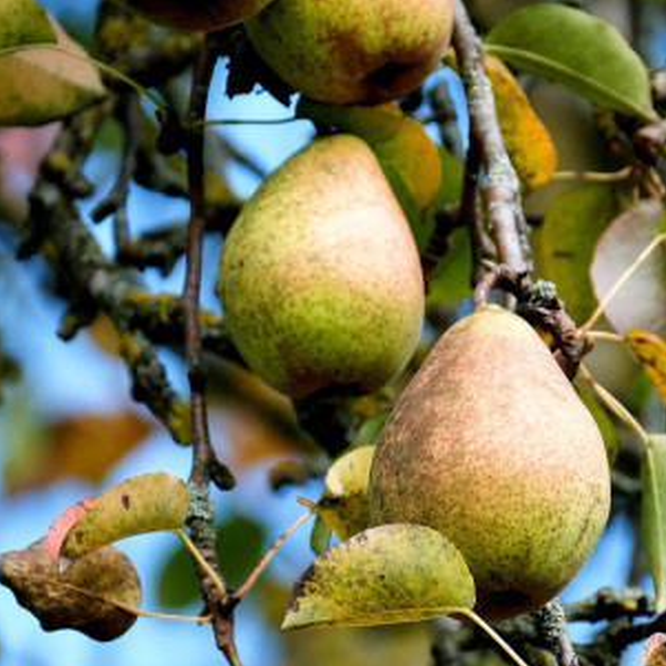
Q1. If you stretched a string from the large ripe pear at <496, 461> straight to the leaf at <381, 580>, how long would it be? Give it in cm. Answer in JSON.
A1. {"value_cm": 4.0}

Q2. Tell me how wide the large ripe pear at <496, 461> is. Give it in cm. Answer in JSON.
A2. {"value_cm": 7.1}

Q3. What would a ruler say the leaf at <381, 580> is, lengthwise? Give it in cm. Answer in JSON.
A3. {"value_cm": 4.4}

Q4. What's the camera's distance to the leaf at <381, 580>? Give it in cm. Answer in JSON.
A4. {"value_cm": 62.4}

